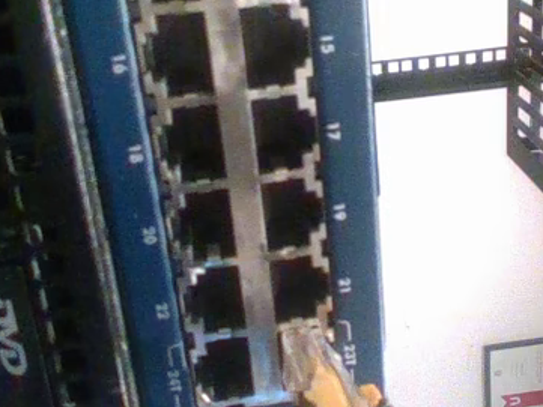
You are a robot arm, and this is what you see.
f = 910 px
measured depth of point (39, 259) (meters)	0.14
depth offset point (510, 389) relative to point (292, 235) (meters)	3.92
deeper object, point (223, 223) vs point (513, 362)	point (513, 362)
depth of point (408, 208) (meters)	3.58
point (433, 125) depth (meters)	3.43
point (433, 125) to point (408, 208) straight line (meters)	0.35
